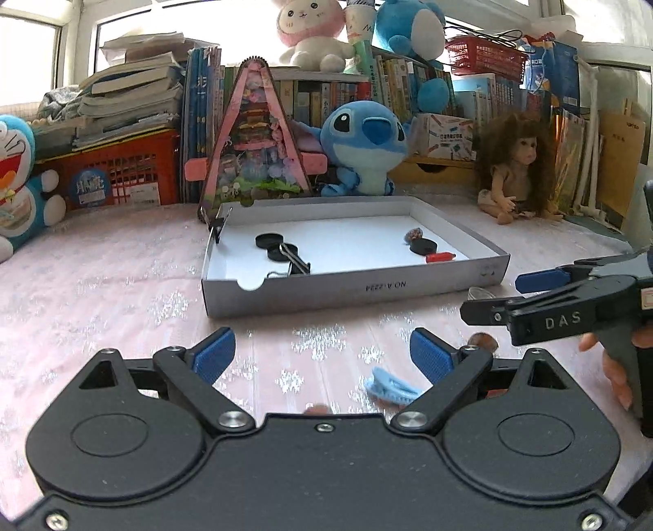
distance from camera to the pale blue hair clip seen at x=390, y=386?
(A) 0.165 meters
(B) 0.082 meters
(A)

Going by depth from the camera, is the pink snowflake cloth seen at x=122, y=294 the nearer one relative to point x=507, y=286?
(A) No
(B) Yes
(B)

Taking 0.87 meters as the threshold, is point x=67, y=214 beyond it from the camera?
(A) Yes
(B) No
(B)

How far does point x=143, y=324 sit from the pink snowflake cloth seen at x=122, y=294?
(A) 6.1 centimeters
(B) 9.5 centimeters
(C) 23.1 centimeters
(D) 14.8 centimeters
(A)

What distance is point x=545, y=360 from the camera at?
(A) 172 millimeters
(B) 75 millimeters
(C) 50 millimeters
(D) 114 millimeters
(B)

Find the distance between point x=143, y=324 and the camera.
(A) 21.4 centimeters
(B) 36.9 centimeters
(A)

